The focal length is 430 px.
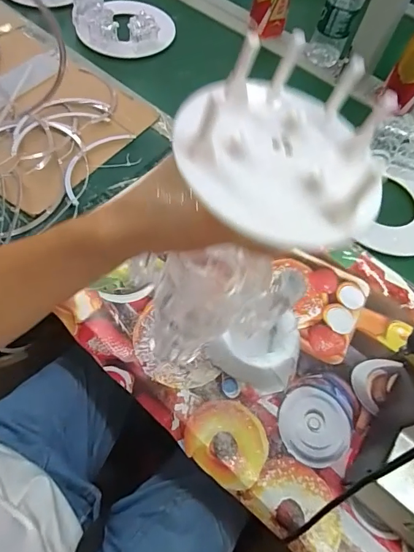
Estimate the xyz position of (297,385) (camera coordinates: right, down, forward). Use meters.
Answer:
(0.101, 0.120, 0.514)

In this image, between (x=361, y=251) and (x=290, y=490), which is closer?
(x=290, y=490)

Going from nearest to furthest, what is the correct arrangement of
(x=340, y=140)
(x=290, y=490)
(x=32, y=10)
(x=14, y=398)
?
(x=340, y=140)
(x=290, y=490)
(x=14, y=398)
(x=32, y=10)

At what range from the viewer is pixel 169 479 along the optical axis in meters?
0.59

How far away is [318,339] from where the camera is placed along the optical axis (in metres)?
0.54

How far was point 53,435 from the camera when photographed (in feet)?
1.92

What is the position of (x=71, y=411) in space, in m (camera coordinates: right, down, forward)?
(-0.185, 0.181, 0.605)

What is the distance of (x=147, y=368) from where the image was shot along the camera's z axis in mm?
495

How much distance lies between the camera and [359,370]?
53.2 cm

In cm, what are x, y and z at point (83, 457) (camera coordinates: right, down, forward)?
(-16.0, 22.9, 58.3)

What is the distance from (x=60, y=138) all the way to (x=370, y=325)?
0.51m

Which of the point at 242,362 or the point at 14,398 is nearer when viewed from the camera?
the point at 242,362

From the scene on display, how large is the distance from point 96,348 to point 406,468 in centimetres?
32.8

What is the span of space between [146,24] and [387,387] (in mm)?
698

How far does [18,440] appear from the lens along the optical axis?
57.2 centimetres

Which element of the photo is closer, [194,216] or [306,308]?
[194,216]

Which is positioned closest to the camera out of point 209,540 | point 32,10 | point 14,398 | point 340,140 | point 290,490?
point 340,140

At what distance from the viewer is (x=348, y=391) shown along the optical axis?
51.7 centimetres

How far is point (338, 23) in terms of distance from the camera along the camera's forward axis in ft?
2.47

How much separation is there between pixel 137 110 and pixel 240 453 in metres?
0.51

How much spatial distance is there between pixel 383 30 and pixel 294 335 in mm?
629

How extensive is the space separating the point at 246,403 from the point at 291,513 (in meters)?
0.10

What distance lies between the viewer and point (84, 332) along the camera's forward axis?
1.680 feet
